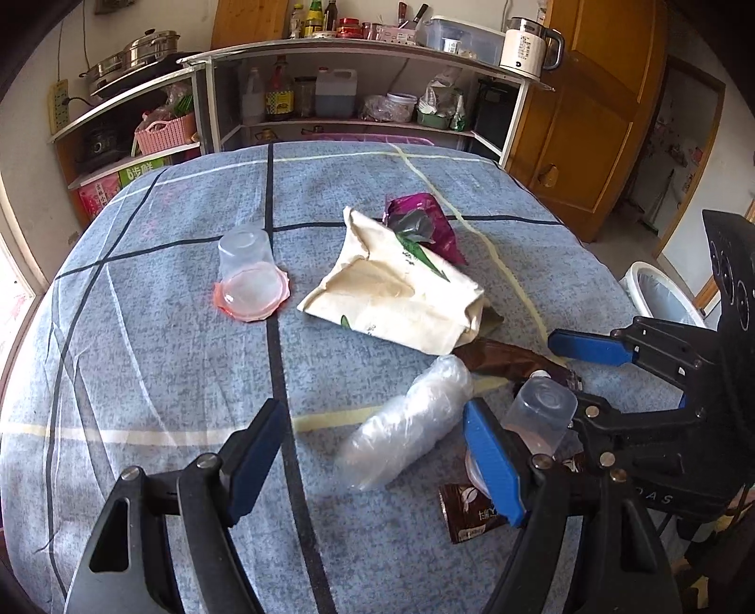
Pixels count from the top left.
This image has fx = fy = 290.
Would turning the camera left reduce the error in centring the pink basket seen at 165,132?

yes

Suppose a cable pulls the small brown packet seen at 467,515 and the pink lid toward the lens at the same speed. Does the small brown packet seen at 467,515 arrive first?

yes

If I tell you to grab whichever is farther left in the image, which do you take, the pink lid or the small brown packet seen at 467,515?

the pink lid

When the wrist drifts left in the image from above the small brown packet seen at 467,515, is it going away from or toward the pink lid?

toward

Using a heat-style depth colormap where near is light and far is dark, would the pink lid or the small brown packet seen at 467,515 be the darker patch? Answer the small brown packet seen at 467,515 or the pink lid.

the pink lid

